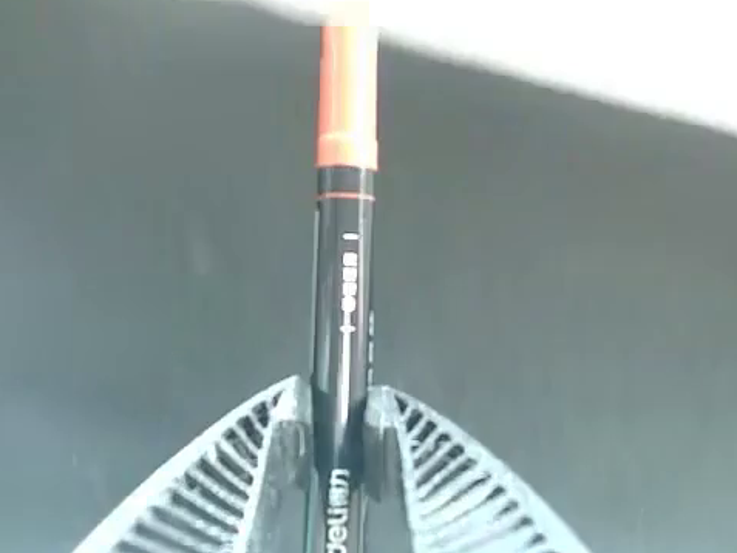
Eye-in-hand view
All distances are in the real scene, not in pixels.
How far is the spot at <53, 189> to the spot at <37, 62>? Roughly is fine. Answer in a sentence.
The distance of the spot at <53, 189> from the spot at <37, 62> is about 4 inches.
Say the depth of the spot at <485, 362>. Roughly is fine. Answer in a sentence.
The distance between the lens and the spot at <485, 362> is 12 inches.
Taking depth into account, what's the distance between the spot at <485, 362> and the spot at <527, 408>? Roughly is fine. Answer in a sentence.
The segment joining the spot at <485, 362> and the spot at <527, 408> has a length of 1 inch.
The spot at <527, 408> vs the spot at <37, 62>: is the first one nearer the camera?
Yes
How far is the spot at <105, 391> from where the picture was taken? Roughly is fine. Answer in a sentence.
The range from the camera to the spot at <105, 391> is 11 inches.
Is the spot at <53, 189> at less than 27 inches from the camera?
Yes
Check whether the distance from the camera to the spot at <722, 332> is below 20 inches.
Yes
